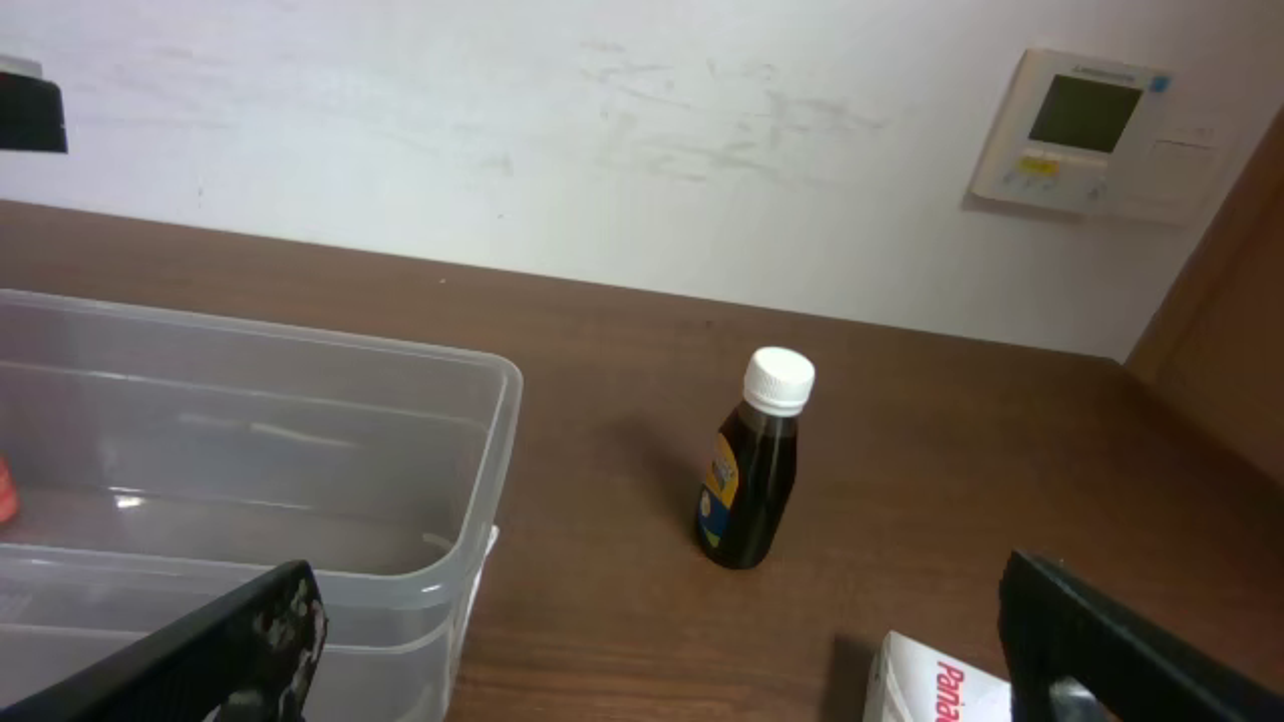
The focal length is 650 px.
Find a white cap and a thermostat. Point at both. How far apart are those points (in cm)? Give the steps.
White cap: at (783, 372), depth ≈ 29.4 cm
Thermostat: at (1080, 117), depth ≈ 58.0 cm
Gap in the image plane ≈ 40.1 cm
Depth gap = 58.0 - 29.4 = 28.6 cm
Total distance = √(gap in the image plane² + depth gap²) = √(40.1² + 28.6²) = 49.3 cm
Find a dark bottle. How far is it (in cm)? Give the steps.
Location: (747, 490)
Edges: (716, 445), (793, 469)
Span in pixels = √((793 - 716)² + (469 - 445)²) = 81 px
True span ≈ 3.8 cm
Depth = focal length × true span / span in pixels = 650 × 3.8 / 81 = 30.5 cm
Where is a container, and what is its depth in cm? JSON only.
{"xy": [225, 448], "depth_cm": 29.6}
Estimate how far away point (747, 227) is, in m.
0.621
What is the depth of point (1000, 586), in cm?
8.6
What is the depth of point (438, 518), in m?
0.317
